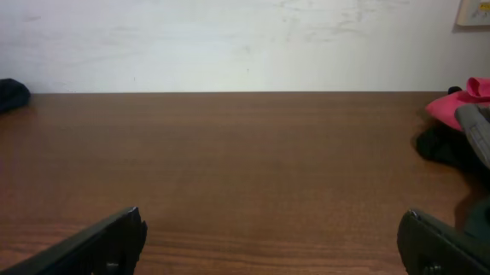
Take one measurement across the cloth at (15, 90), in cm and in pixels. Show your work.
Physical span: about 6.2 cm
Edge pixels: (15, 80), (15, 108)
Span in the image = 108 - 80 = 28 px
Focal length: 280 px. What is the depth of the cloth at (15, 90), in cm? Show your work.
Depth = focal length * physical span / span in the image = 280 * 6.2 / 28 = 62.0 cm
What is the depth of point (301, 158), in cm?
41.4
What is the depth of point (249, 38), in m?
0.58
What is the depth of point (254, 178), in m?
0.38
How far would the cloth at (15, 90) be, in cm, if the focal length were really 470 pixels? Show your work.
Depth = focal length * physical span / span in the image = 470 * 6.2 / 28 = 104.1 cm
